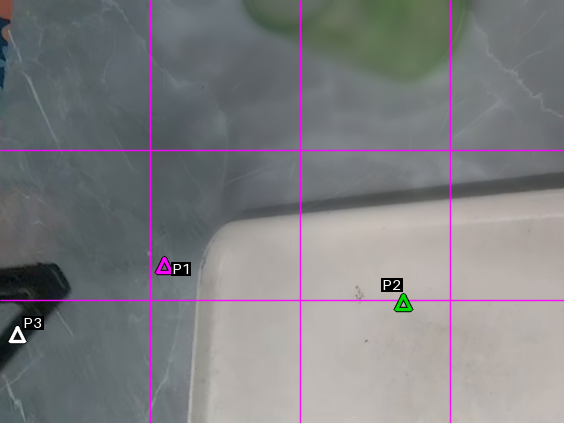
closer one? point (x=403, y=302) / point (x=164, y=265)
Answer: point (x=403, y=302)
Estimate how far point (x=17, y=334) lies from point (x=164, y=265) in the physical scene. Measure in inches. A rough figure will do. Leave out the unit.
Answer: 7
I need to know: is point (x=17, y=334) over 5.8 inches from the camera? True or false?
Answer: true
